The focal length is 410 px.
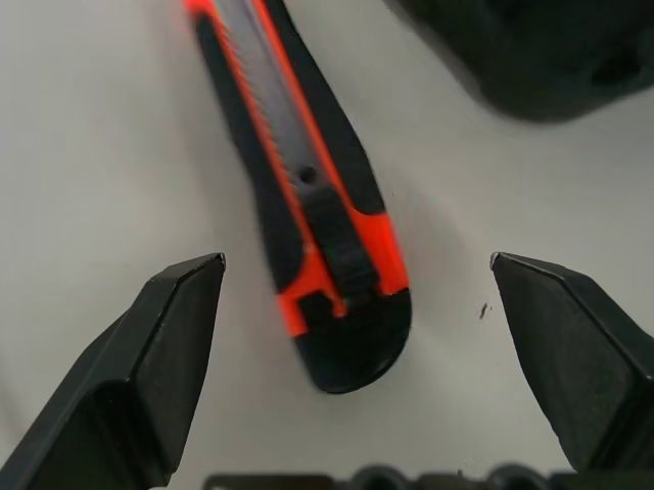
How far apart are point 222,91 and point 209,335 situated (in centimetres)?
8.5

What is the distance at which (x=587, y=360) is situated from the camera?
0.068m

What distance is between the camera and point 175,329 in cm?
7.1

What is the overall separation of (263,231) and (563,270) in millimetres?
83

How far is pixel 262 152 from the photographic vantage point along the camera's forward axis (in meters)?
0.129

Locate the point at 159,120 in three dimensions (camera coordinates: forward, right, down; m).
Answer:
(0.136, -0.056, -0.043)

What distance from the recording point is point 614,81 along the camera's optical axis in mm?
127

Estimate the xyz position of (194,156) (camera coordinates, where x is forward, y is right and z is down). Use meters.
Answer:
(0.135, -0.044, -0.030)

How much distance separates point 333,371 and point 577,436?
0.066 meters

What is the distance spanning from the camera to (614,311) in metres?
0.068

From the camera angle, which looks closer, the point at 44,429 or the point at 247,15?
the point at 44,429

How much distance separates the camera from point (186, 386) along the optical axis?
0.075 meters

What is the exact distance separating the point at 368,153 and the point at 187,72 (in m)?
0.068

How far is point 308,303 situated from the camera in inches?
4.78

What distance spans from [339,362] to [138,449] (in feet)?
0.216

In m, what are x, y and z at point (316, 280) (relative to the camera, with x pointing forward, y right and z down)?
(0.121, -0.003, 0.010)

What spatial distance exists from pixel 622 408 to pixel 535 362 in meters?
0.023

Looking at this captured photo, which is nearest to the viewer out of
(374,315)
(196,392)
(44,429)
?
(44,429)

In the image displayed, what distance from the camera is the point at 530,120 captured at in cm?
14.3

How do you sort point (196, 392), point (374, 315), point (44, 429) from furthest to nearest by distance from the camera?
point (374, 315), point (196, 392), point (44, 429)

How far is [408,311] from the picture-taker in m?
0.122

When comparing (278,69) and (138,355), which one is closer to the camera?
(138,355)

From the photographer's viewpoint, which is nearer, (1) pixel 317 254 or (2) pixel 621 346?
(2) pixel 621 346
